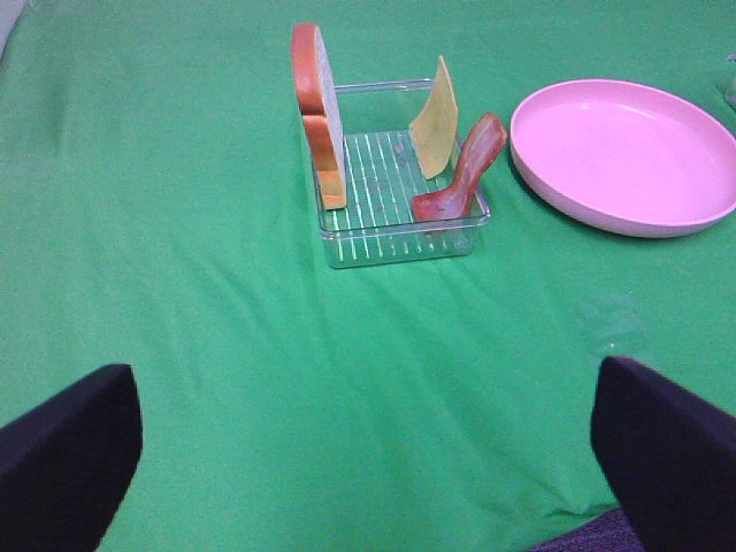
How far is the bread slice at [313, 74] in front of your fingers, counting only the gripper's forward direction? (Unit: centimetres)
Estimated 32.7 cm.
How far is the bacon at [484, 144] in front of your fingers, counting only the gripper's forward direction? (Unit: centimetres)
Estimated 34.7 cm.
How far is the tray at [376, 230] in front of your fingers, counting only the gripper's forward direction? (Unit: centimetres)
Estimated 31.3 cm.
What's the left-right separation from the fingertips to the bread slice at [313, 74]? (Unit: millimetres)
About 33 mm left, I think.
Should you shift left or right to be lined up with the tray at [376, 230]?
Hmm, right.
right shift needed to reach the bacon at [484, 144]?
Yes.
